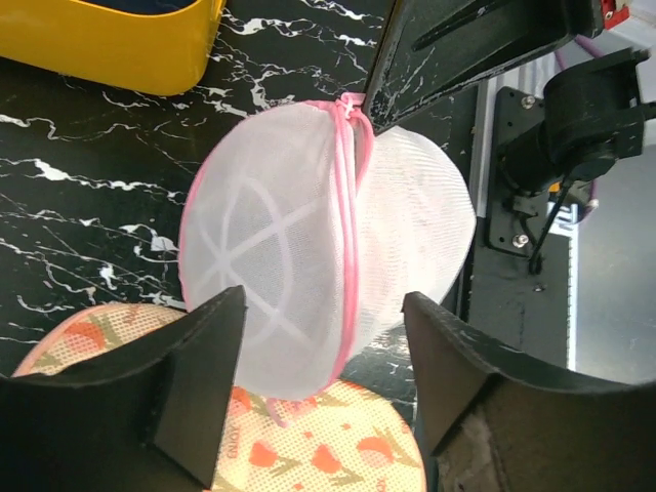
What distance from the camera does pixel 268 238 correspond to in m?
0.18

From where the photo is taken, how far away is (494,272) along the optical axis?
41.4 cm

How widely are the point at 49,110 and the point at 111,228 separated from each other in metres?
0.12

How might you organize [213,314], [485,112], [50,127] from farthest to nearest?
[485,112], [50,127], [213,314]

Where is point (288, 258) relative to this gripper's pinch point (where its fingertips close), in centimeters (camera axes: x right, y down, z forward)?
(-1.6, -1.5, 2.8)

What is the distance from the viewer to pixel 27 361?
269mm

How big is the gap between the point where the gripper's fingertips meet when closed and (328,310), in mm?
25

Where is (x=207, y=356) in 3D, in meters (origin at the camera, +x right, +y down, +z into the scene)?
(-0.032, 0.028, 0.104)

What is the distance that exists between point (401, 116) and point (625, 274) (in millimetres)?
432

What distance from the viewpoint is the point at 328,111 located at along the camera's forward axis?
170 mm

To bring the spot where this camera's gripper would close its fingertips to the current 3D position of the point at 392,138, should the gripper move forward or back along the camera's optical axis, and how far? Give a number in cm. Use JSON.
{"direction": "forward", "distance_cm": 3.4}

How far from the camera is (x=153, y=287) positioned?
0.33 meters

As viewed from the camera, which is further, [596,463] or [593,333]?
[593,333]

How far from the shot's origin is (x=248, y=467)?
295 millimetres

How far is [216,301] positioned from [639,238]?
533mm

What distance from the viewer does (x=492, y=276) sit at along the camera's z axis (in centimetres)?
41.2

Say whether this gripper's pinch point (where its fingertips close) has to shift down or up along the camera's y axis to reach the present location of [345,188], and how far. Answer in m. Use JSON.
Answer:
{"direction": "up", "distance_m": 0.044}

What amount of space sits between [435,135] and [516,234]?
0.14 metres

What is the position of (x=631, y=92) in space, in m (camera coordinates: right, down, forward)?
(0.233, -0.121, 0.305)

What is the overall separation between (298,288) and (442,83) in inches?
4.13

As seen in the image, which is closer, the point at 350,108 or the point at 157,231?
the point at 350,108

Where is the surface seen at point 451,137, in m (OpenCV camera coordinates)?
(0.137, -0.126, 0.448)

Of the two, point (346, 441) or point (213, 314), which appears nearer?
point (213, 314)

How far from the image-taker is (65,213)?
0.33 m

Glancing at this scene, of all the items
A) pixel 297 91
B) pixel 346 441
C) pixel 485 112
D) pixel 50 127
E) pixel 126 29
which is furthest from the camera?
pixel 485 112

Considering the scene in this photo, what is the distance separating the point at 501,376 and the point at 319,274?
0.11 meters

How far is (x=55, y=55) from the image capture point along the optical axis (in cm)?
31.0
